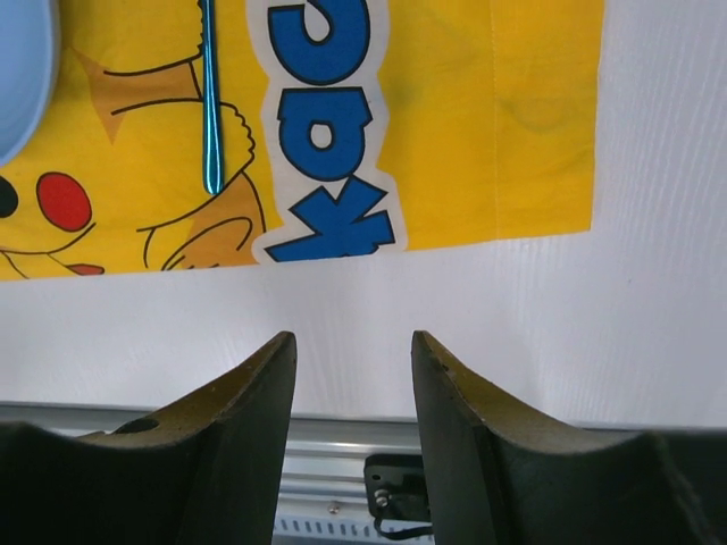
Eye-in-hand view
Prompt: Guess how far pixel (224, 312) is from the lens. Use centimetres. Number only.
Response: 28.4

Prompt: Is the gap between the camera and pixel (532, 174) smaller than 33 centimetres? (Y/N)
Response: Y

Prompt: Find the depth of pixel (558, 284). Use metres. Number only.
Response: 0.245

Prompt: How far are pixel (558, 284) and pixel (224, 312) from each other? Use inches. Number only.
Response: 7.9

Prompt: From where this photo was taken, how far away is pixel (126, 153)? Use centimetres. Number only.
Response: 23.3

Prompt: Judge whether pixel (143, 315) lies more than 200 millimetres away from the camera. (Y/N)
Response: Y

